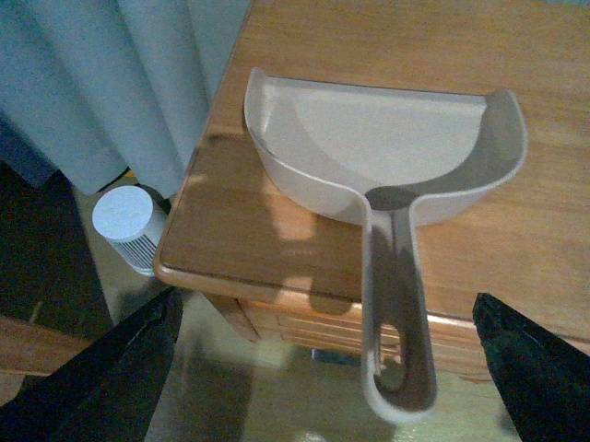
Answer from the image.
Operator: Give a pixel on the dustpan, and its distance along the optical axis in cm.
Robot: (388,157), 32.0 centimeters
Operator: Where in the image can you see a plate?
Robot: no plate visible
